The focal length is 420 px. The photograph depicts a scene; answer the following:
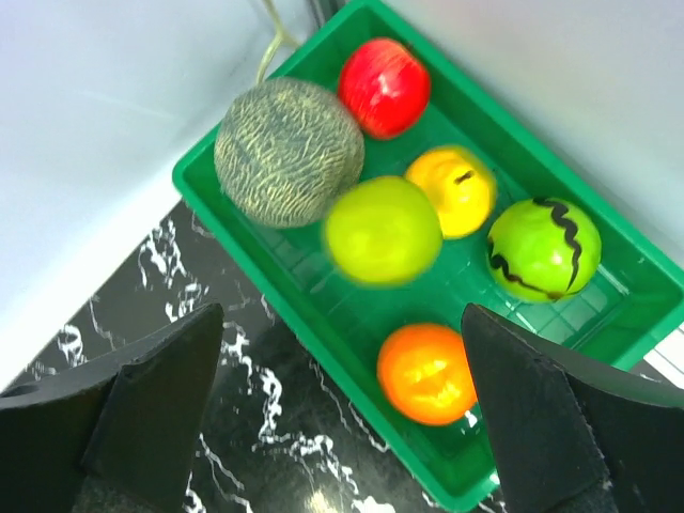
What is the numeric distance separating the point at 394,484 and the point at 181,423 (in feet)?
1.026

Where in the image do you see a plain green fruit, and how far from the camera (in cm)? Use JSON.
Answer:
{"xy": [382, 231], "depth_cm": 26.7}

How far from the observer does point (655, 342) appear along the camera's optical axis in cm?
29.8

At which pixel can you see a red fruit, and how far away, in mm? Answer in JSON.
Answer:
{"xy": [384, 72], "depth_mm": 341}

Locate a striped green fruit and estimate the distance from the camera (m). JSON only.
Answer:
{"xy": [544, 248], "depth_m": 0.297}

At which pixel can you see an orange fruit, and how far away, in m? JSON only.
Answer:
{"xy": [426, 373], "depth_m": 0.314}

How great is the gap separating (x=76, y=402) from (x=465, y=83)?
34.8cm

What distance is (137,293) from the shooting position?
0.432 m

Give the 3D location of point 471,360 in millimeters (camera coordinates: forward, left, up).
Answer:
(141, -42, -34)

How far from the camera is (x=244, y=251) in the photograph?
1.158 ft

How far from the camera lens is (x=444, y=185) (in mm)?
331

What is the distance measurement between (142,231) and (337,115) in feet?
0.839

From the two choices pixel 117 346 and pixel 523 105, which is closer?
pixel 523 105

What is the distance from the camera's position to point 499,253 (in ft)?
1.053

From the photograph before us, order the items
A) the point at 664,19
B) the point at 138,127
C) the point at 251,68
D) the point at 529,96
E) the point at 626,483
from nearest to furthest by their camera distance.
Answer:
the point at 626,483 < the point at 664,19 < the point at 529,96 < the point at 138,127 < the point at 251,68

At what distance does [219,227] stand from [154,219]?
12.5cm

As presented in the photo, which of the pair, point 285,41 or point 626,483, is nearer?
point 626,483

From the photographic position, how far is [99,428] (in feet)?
0.247

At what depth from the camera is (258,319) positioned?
40.9 cm

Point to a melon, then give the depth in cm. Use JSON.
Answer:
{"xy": [289, 152], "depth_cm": 29.8}

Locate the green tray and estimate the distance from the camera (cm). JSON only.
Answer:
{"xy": [310, 283], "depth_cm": 40.1}

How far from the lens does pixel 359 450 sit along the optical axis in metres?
0.377

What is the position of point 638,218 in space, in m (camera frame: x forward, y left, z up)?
(0.322, -0.227, 0.033)
